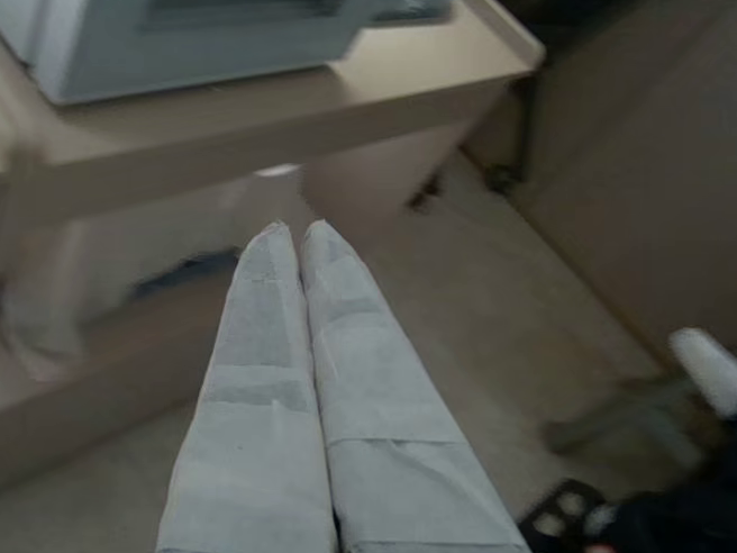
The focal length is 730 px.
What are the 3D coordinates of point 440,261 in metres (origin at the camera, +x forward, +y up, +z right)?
(2.233, 0.043, 0.200)

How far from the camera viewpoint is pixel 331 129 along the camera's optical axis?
851 mm

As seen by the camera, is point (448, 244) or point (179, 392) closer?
point (179, 392)

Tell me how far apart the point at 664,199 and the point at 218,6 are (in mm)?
2003

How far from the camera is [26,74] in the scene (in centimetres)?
58.1

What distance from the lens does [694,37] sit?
2.204 metres

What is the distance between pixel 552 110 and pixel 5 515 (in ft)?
6.637

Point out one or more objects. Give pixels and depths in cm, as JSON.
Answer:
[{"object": "fridge door", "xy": [100, 20], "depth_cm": 51.9}]

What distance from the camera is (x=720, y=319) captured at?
7.819ft

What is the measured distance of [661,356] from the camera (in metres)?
2.507

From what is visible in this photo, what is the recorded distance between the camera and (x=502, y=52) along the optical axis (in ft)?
3.710

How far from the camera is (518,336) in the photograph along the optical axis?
7.349 ft

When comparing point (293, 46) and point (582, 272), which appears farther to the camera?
point (582, 272)

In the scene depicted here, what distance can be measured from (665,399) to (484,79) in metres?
1.108

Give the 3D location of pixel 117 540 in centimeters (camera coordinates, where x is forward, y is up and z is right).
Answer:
(128.6, -49.2, -46.6)

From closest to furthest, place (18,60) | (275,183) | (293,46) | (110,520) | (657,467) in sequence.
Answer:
(18,60)
(293,46)
(275,183)
(110,520)
(657,467)

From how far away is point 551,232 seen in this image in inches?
102.81

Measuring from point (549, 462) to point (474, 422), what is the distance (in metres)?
0.241
